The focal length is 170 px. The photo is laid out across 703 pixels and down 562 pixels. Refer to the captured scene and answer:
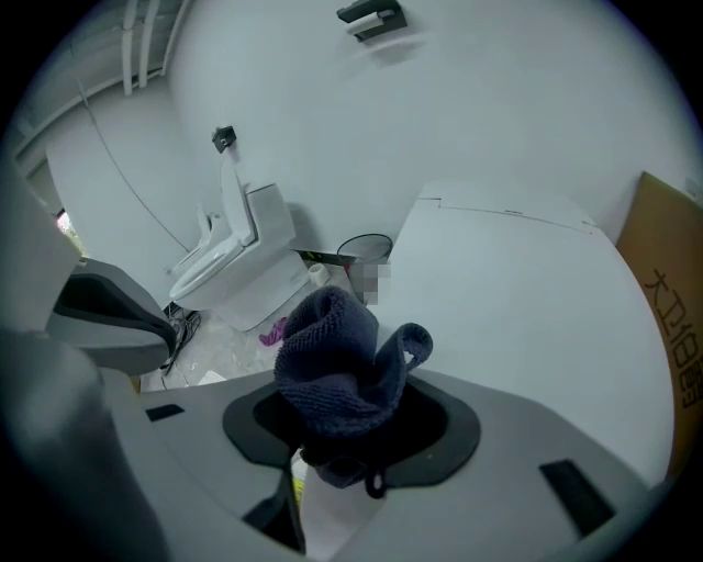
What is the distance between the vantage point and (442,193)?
0.998 ft

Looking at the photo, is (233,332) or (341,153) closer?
(341,153)

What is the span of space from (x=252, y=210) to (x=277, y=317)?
0.572 m

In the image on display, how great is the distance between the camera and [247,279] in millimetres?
762

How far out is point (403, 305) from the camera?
147 mm

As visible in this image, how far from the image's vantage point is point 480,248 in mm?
169

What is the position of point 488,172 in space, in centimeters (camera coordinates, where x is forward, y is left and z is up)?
(36.7, -41.5, 33.5)

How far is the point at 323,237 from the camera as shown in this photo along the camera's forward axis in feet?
3.211

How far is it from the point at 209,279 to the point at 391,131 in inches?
35.69

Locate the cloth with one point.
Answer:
(336, 369)

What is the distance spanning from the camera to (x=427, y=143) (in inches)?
16.10

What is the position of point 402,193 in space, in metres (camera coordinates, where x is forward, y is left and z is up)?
(0.576, -0.191, 0.338)

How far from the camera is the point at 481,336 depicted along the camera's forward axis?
10.6 cm

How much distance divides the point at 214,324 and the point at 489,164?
163.5 centimetres

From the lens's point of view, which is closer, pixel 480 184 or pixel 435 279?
pixel 435 279

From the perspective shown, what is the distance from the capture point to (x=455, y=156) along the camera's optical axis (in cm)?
39.3

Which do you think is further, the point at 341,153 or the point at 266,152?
the point at 266,152

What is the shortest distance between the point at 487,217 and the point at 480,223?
25mm
